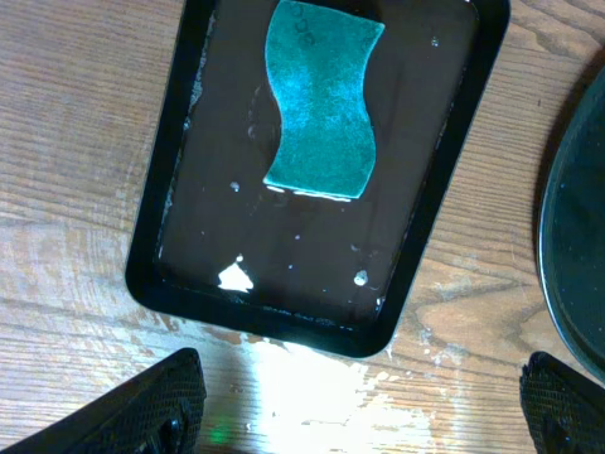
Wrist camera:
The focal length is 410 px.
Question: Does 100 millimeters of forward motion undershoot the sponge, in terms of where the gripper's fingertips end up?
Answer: Yes.

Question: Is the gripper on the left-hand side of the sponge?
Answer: No.

